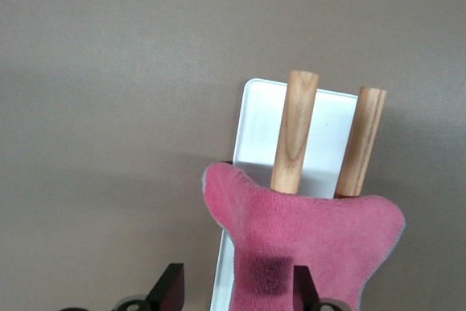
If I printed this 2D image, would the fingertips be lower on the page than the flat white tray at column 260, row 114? yes
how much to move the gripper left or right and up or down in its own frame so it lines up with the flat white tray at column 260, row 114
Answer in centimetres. 1.2 to the right and 10.3 up
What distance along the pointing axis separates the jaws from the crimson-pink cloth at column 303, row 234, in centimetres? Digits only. 0.6
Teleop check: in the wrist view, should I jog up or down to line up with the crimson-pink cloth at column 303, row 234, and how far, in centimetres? 2.9 up
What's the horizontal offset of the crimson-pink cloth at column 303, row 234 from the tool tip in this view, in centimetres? 3.5 to the right
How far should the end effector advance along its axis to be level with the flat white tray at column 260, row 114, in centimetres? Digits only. 11.2
